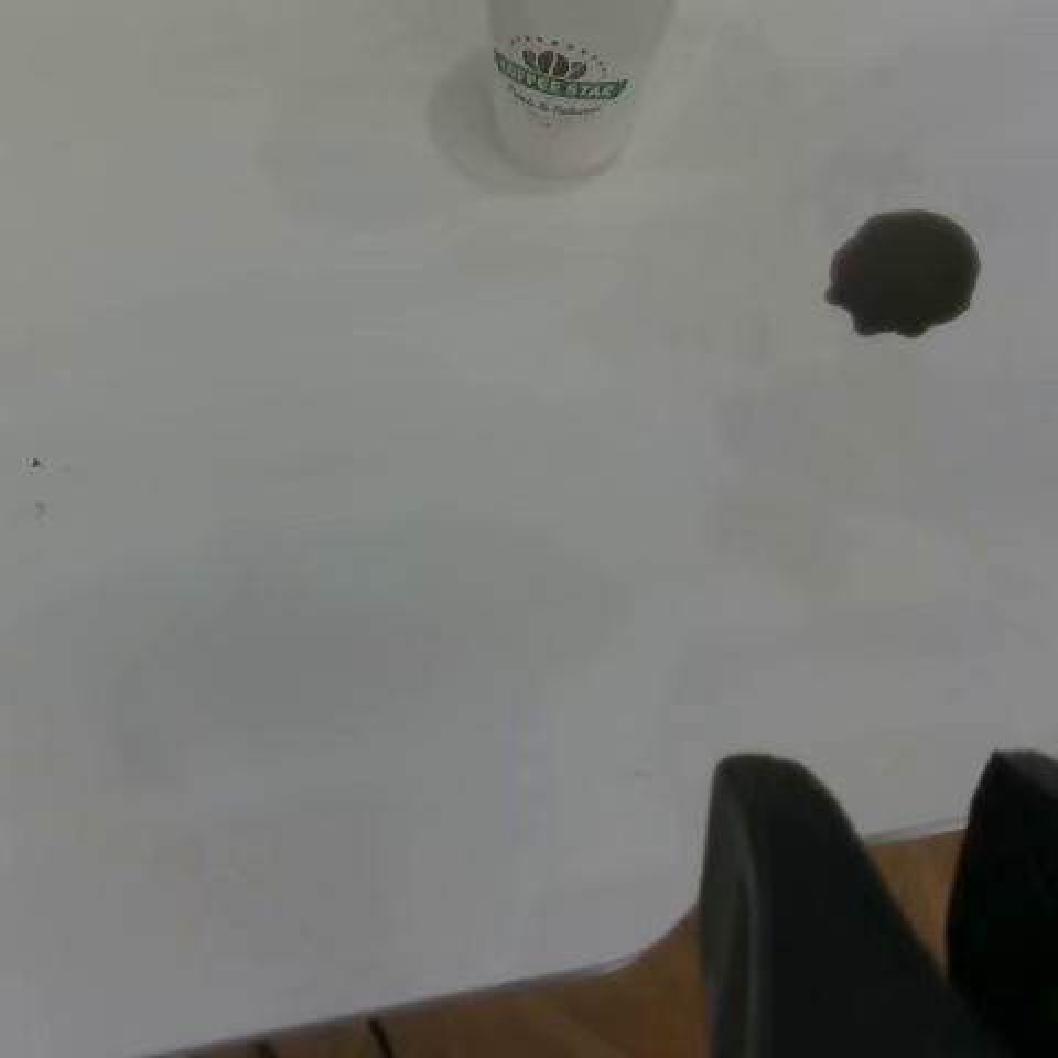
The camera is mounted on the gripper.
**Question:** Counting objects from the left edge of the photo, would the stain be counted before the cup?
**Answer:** no

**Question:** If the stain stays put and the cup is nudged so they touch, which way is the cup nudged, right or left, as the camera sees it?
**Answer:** right

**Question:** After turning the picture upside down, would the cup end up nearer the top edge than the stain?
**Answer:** no

